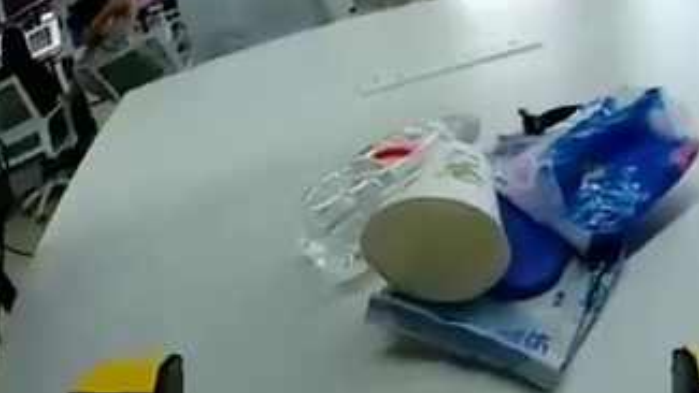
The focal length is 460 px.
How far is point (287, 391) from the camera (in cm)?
21.3
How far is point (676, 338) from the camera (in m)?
0.197
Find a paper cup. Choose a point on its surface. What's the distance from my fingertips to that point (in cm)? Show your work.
Where the fingertips would meet: pixel (405, 340), depth ≈ 12.4 cm
Paper cup: pixel (435, 239), depth ≈ 22.3 cm
Ahead = object depth - fingertip depth = 22.3 - 12.4 = 9.9 cm
Right of the fingertips ≈ 1.3 cm
Down from the fingertips ≈ -1.4 cm
Total distance = √(ahead² + right² + down²) = √(9.9² + 1.3² + (-1.4)²) = 10.1 cm
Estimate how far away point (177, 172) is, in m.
0.478
